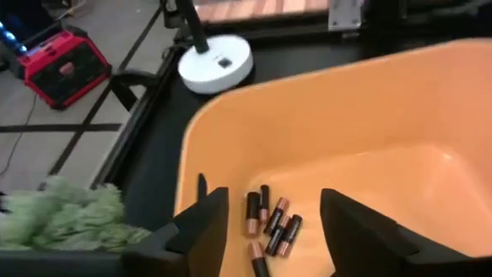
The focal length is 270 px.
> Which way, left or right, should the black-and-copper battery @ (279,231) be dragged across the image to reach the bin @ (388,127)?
right
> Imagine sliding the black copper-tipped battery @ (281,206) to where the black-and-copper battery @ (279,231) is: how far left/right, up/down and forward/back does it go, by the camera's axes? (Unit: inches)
left 0.1, then down 1.0, then back 0.6
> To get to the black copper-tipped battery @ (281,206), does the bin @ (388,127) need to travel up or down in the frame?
down
